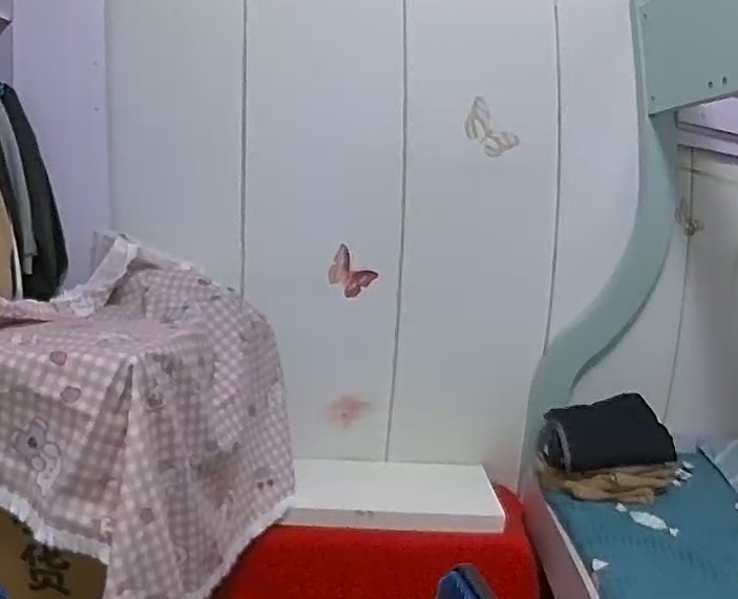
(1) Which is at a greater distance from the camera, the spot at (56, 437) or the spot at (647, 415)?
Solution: spot at (647, 415)
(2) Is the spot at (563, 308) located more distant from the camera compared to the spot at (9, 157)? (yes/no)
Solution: yes
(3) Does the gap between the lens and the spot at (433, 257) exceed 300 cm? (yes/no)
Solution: no
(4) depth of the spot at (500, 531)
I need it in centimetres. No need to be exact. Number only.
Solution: 140
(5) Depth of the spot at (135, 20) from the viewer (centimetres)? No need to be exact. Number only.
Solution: 154
